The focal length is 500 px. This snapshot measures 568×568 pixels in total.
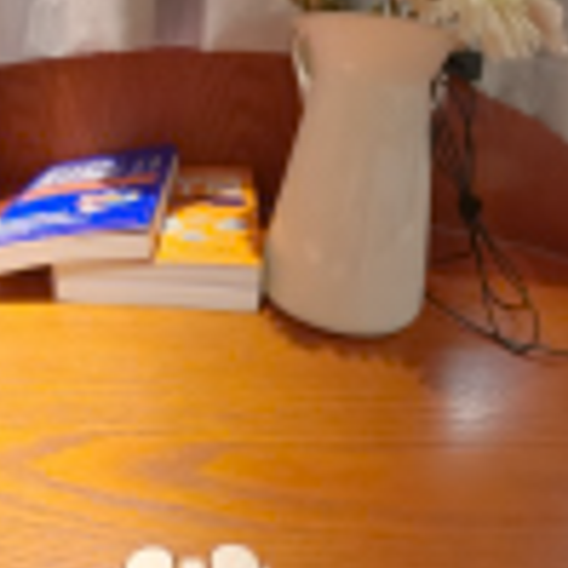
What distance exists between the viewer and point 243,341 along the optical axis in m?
0.333

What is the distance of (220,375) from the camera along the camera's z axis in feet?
0.986

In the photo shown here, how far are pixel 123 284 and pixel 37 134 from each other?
26.0cm

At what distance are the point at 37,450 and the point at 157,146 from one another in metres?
0.362

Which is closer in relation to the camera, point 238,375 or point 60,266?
point 238,375

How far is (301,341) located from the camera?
1.117 ft

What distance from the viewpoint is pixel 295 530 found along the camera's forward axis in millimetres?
212

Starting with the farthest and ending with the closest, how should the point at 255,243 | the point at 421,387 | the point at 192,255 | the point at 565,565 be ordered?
the point at 255,243 → the point at 192,255 → the point at 421,387 → the point at 565,565

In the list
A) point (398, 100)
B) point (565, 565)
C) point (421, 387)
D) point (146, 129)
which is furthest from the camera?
point (146, 129)

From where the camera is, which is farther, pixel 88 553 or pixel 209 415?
pixel 209 415

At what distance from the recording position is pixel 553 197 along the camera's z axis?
553mm

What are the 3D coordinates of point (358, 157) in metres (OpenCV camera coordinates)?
(0.049, -0.082, 0.312)

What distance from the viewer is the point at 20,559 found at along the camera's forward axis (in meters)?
0.173

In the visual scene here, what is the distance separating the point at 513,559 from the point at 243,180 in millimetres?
395

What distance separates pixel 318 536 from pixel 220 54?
440 millimetres

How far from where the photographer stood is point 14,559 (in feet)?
0.565

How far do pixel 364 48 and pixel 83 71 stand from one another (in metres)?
0.316

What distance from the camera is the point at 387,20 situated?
250mm

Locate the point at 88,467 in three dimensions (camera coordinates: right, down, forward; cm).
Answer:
(-9.7, 9.0, 22.5)

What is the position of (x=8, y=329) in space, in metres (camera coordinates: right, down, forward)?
(-0.192, 0.025, 0.315)

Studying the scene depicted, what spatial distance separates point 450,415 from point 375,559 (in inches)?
4.73

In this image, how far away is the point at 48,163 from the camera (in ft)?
1.632

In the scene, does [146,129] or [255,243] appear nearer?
[255,243]
